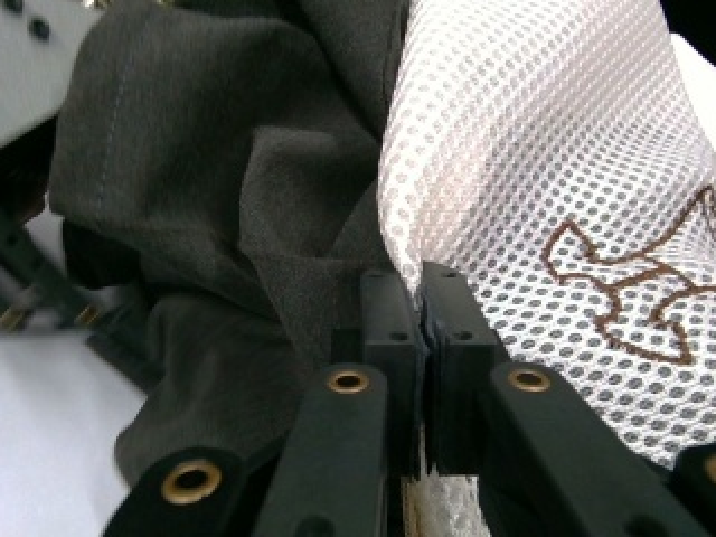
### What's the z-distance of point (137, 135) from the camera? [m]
About 0.14 metres.

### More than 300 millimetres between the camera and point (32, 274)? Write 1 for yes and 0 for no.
0

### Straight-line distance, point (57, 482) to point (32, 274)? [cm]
About 9 centimetres.

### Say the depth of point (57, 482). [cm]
About 19 centimetres.

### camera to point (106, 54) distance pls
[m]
About 0.14 metres.

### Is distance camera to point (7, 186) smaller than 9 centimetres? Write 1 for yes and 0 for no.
0

